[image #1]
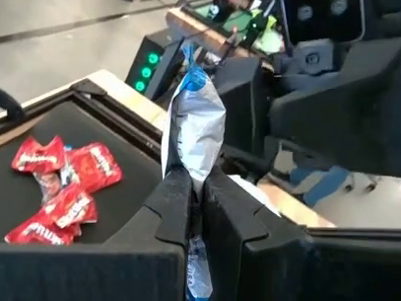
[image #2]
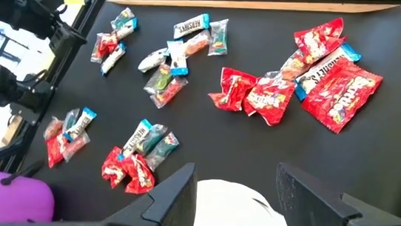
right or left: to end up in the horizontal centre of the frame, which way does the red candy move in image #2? left
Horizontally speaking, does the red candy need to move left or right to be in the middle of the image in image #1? right
